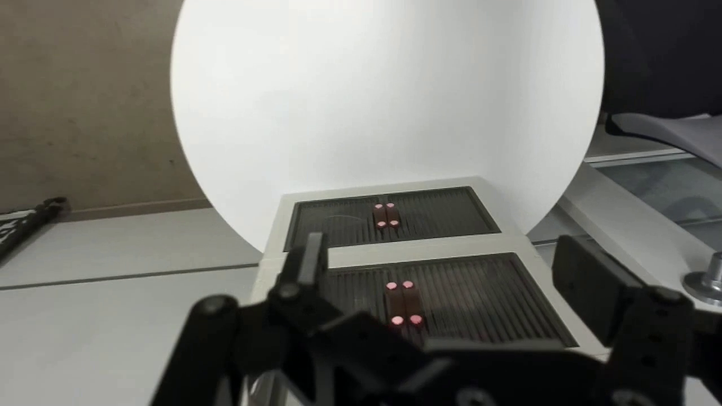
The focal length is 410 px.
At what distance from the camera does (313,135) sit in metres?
0.900

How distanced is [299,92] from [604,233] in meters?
0.803

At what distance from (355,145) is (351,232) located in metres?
0.209

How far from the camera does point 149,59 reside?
4.778 ft

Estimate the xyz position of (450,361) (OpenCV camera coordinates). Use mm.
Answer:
(18, 32, 86)

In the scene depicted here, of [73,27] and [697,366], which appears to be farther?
[73,27]

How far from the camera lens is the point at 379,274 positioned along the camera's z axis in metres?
0.678

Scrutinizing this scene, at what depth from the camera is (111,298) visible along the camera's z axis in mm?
1192

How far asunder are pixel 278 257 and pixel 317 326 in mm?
678

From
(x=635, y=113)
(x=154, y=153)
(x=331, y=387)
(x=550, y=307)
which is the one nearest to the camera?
(x=331, y=387)

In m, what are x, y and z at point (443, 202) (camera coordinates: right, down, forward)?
(0.170, -0.006, 0.885)

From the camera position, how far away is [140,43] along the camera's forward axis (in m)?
1.431

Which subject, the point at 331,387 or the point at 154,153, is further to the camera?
the point at 154,153

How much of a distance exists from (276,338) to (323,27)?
791mm

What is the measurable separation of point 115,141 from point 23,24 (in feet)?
1.493

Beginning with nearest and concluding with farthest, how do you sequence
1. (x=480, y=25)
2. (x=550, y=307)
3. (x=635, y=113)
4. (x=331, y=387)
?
(x=331, y=387) < (x=550, y=307) < (x=480, y=25) < (x=635, y=113)

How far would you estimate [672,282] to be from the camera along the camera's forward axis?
2.735ft

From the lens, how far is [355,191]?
951 mm

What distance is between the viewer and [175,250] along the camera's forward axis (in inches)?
55.71

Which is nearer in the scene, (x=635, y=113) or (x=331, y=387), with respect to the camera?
(x=331, y=387)

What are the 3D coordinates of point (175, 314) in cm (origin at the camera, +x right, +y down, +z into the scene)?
(-49.9, 29.2, 110.1)

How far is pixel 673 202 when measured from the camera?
4.551 feet

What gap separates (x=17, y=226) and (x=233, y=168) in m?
1.226
